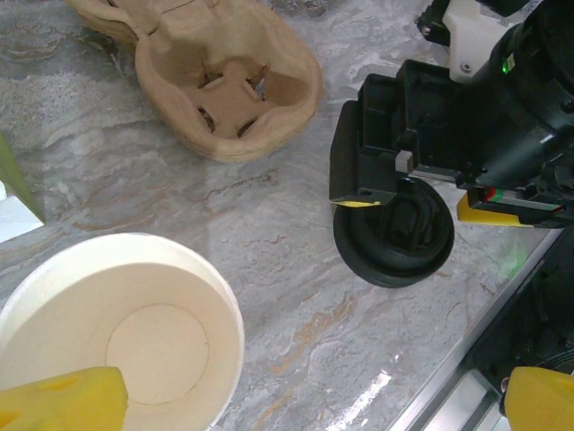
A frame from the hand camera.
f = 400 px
1. Would the lidless paper cup have to shift to the right or to the left to be centred horizontally in the shot?
right
2. Direction check: does moving the lidless paper cup to the lid mean going left or right in the image?
right
3. If the robot picked up the lidless paper cup, which way would it have to carry it in the image to reach the lid, down or up?
up
